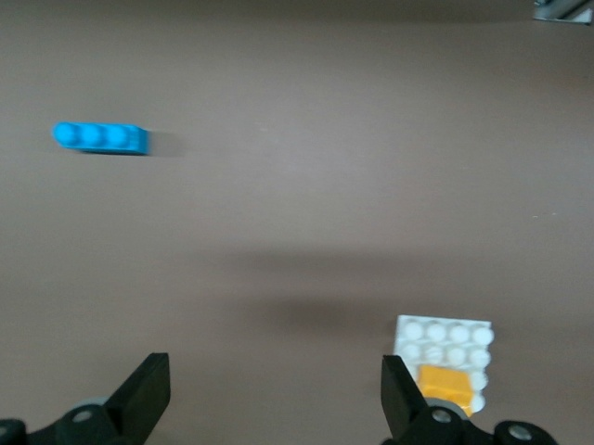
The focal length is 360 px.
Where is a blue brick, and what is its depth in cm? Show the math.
Pixel: (85, 136)
Edge pixels: (100, 152), (101, 124)
Apparent span = √((101 − 100)² + (152 − 124)²) = 28 px
Actual span ≈ 3.5 cm
Distance from the camera = focal length × actual span ÷ apparent span = 360 × 3.5 ÷ 28 = 45.0 cm
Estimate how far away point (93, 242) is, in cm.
49.8
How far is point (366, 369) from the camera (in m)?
0.516
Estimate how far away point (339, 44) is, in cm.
46.9
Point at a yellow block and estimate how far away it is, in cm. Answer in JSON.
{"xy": [444, 384], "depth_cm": 45.9}
